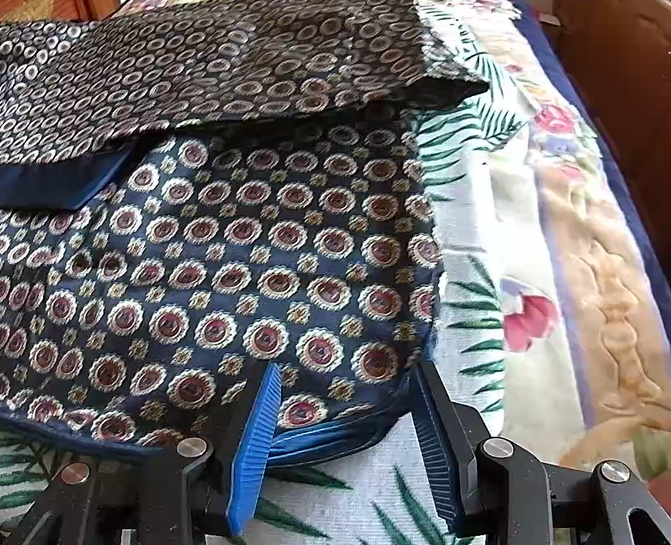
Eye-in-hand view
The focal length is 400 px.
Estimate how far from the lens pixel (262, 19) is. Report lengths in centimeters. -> The estimated depth of pixel (262, 19) from the camera is 34 centimeters.
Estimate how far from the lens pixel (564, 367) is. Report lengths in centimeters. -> The estimated depth of pixel (564, 367) from the camera is 40 centimeters.
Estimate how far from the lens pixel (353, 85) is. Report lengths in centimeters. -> The estimated depth of pixel (353, 85) from the camera is 26 centimeters.
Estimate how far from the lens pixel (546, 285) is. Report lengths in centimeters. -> The estimated depth of pixel (546, 285) from the camera is 47 centimeters.
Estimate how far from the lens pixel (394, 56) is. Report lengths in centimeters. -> The estimated depth of pixel (394, 56) from the camera is 27 centimeters.
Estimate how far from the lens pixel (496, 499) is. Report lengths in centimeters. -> The estimated depth of pixel (496, 499) from the camera is 7 centimeters.
